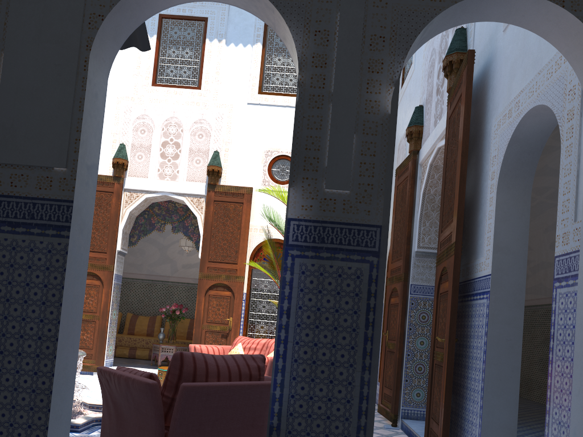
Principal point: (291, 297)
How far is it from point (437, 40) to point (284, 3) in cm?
312

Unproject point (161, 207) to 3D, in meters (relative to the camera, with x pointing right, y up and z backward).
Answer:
(-1.72, 1.19, -6.64)

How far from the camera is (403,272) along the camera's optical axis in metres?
4.52

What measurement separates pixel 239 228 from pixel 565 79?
4.64 m

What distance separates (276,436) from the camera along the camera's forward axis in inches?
63.5

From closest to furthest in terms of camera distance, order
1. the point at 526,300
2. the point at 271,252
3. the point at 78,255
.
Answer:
the point at 78,255, the point at 271,252, the point at 526,300

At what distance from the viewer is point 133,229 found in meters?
6.64

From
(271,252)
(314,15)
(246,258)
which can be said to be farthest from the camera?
(246,258)

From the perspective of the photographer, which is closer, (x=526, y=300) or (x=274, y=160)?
(x=274, y=160)

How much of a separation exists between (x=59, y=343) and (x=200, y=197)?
508 cm

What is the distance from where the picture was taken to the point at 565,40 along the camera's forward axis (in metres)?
1.61

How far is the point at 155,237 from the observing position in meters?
8.69

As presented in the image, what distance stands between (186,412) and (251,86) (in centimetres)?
531

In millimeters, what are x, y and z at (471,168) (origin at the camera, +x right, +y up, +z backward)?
(1109, 794, -3078)

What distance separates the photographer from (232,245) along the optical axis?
20.5ft

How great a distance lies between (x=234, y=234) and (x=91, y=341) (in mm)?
2217

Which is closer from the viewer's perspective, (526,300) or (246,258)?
(246,258)

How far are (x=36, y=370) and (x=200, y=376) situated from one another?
0.80 meters

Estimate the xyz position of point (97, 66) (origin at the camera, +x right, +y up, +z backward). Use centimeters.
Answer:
(-62, 74, -160)

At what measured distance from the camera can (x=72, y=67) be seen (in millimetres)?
1689

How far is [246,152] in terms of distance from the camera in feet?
21.0

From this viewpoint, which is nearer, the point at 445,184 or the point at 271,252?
the point at 445,184

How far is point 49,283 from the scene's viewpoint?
1.66 metres
